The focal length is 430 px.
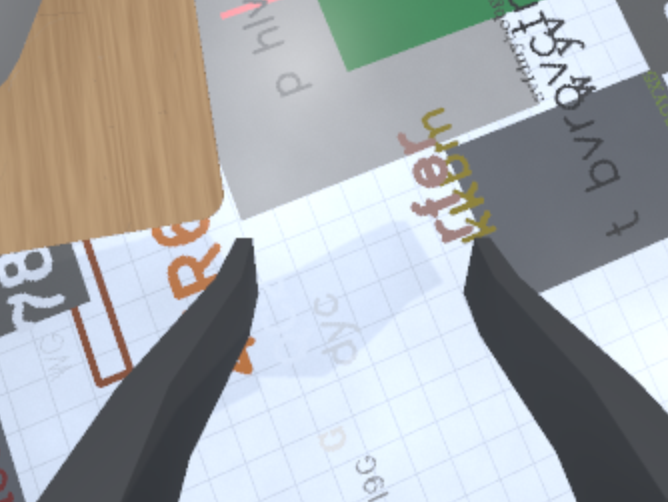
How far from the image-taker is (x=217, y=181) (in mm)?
152

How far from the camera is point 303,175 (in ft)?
0.50

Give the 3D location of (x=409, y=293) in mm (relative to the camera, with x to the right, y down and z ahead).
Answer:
(26, 14, 154)

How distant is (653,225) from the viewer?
0.16 metres

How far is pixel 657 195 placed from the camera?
0.16 metres

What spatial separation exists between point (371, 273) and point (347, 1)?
102mm

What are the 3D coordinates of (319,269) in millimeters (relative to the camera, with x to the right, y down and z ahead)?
(-5, 6, 153)

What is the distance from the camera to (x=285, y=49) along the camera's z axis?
0.15 metres

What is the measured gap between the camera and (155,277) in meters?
0.15

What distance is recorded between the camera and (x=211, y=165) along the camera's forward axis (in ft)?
0.50

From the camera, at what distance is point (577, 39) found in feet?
0.51

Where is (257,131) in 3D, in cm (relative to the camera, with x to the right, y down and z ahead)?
(-2.8, -4.4, 15.3)

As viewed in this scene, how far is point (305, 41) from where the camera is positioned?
0.15 metres
